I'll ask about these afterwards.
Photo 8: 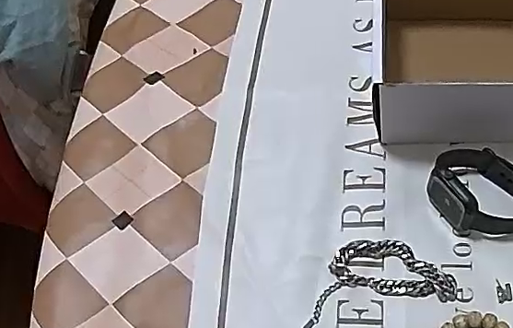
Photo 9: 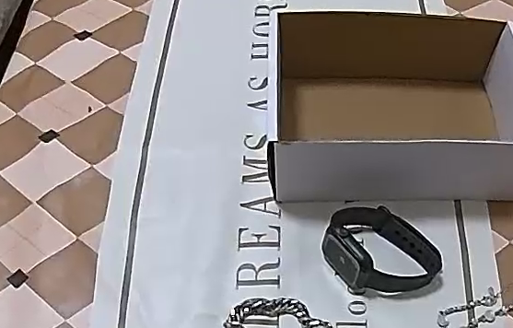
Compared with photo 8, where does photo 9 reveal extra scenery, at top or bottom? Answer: Top.
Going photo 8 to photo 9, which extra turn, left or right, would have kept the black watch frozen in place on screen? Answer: Left.
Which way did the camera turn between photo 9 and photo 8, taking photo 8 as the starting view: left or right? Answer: Right.
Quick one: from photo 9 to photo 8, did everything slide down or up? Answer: Up.
